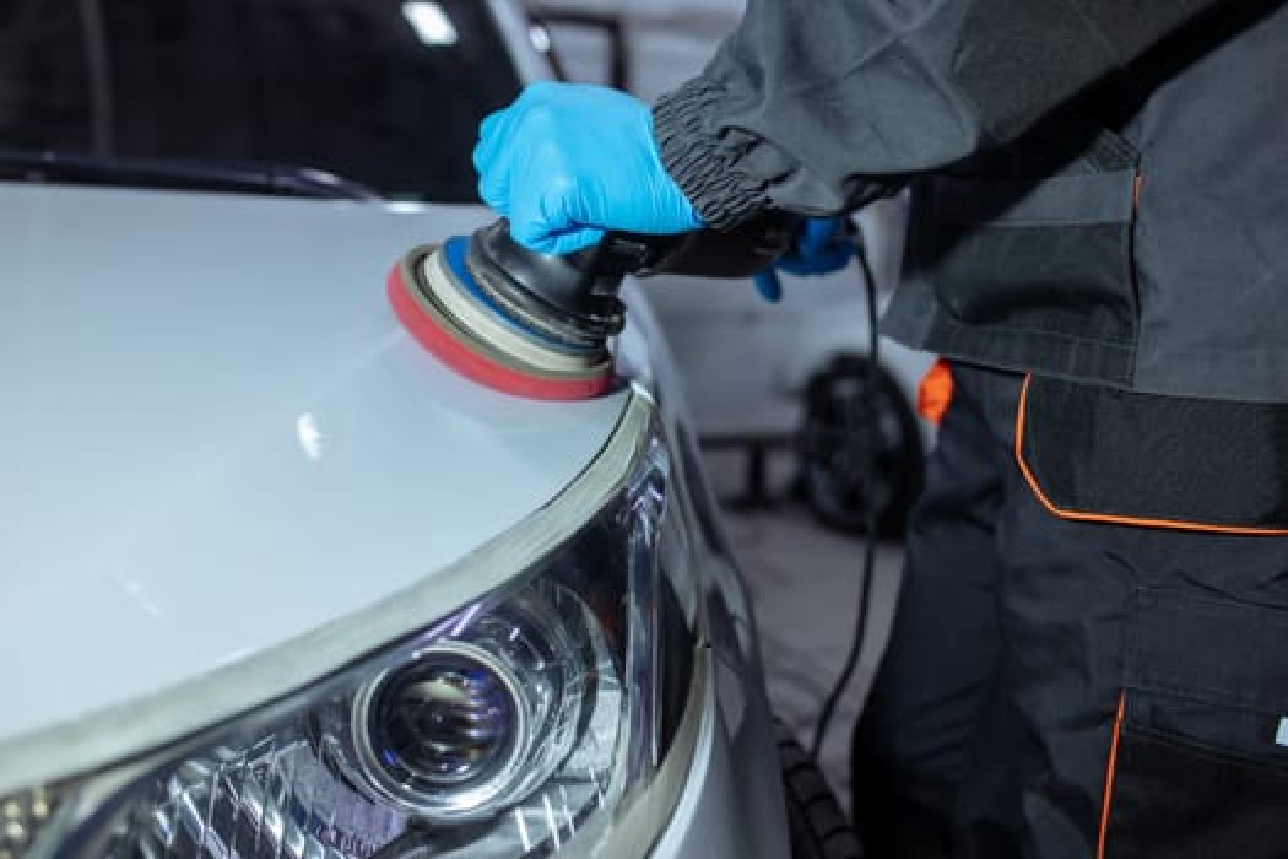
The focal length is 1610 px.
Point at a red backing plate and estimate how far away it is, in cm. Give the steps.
Pixel: (479, 362)
Edge pixels: (386, 290), (597, 396)
Size in pixels = √((597 - 386)² + (396 - 290)²) = 236 px
Real size ≈ 14.1 cm
Depth = focal length · real size / size in pixels = 1610 · 14.1 / 236 = 96.2 cm
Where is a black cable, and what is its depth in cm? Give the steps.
Pixel: (869, 514)
Edge pixels: (815, 759), (859, 234)
Size in pixels = √((859 - 815)² + (759 - 234)²) = 527 px
Real size ≈ 45.7 cm
Depth = focal length · real size / size in pixels = 1610 · 45.7 / 527 = 139.6 cm
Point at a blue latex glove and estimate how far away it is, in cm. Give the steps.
Pixel: (577, 168)
Edge pixels: (479, 141), (700, 219)
Size in pixels = √((700 - 479)² + (219 - 141)²) = 234 px
Real size ≈ 14.1 cm
Depth = focal length · real size / size in pixels = 1610 · 14.1 / 234 = 97.0 cm
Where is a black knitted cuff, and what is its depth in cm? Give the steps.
Pixel: (705, 158)
Edge pixels: (673, 94), (742, 222)
Size in pixels = √((742 - 673)² + (222 - 94)²) = 145 px
Real size ≈ 8.5 cm
Depth = focal length · real size / size in pixels = 1610 · 8.5 / 145 = 94.4 cm
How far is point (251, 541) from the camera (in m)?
0.820
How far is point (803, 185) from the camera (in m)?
0.918
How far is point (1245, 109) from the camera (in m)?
0.924
